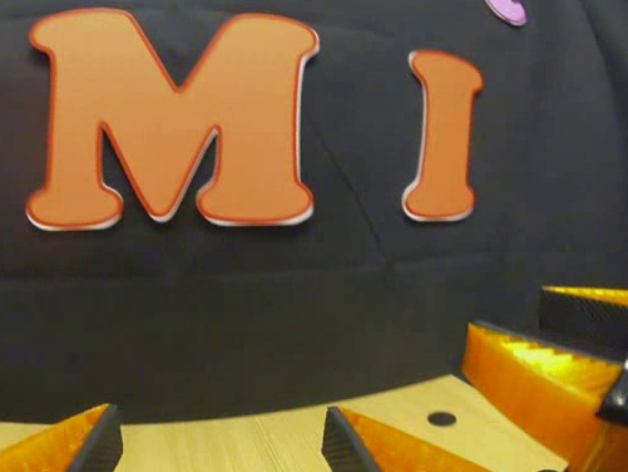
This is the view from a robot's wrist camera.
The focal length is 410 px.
Operator: How far from the camera would you say the point at column 218, row 363 is? (Unit: centimetres) Round it.
Robot: 51 cm
Operator: Who's farther from the camera here, the point at column 359, row 300 or the point at column 188, row 247?
Robot: the point at column 359, row 300
Operator: Could you estimate how far the point at column 25, row 39 is from the camera? (Unit: centimetres) Round it.
Robot: 30 cm
Operator: Tell me which of the point at column 97, row 45 and the point at column 166, row 304 sits nearer to the lens.
Robot: the point at column 97, row 45
Operator: What's the depth of the point at column 54, row 64 in this frame? (Unit: centimetres) Round it.
Robot: 32 cm
Operator: Compute the norm of the vector from the point at column 97, row 45 to the point at column 25, row 39. (Unit: centimetres) Round it.
Robot: 9 cm
Operator: If I drew a straight line from the point at column 188, row 247 to the point at column 54, row 64, how long would it be? (Unit: centimetres) Round it.
Robot: 28 cm
